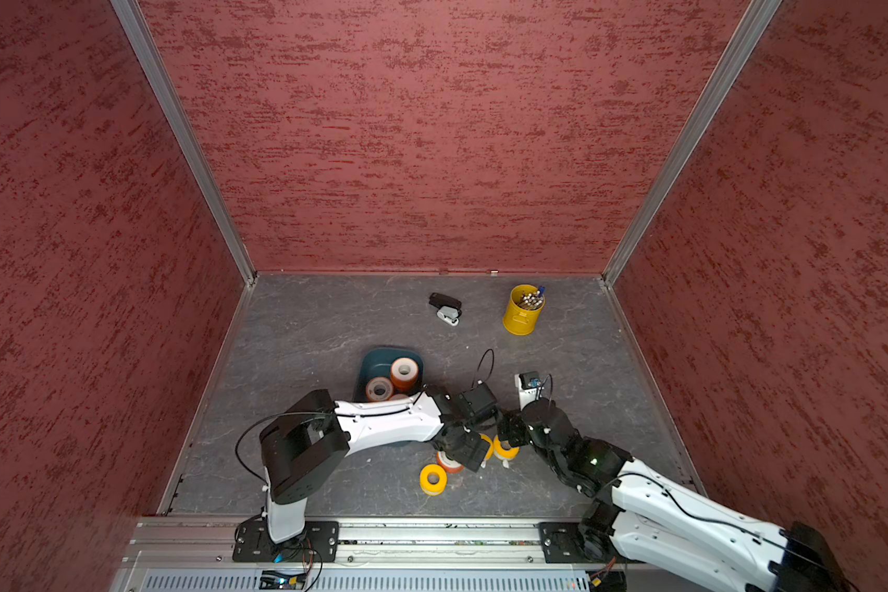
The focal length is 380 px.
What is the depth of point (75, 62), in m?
0.62
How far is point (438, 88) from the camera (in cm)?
82.3
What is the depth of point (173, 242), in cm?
88.5
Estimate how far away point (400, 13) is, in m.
0.72
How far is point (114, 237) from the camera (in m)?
0.70
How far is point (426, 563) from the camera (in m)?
0.74
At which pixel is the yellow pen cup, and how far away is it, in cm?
(526, 302), 94.4 cm
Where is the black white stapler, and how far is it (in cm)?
(449, 311), 109.3 cm
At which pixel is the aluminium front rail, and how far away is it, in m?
(169, 543), 0.768 m
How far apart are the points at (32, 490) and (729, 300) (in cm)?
129.7
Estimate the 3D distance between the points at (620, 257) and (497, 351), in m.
0.52
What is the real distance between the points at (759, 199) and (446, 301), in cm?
72.1
